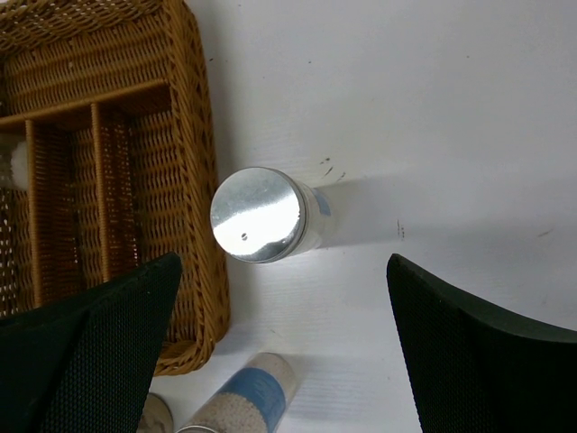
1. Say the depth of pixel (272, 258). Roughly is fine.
21 centimetres
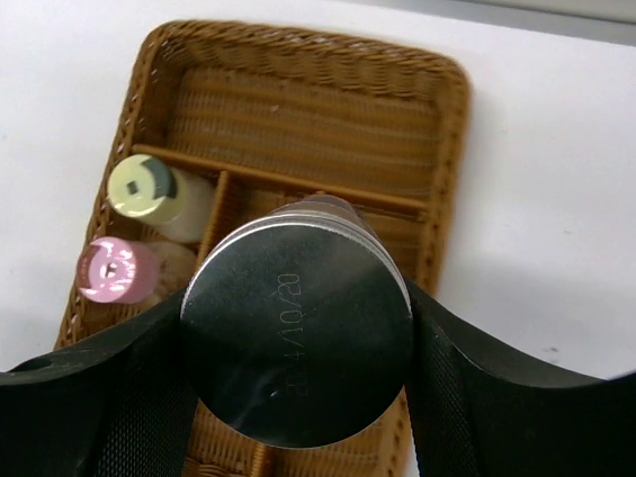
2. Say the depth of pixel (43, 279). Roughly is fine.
44 centimetres
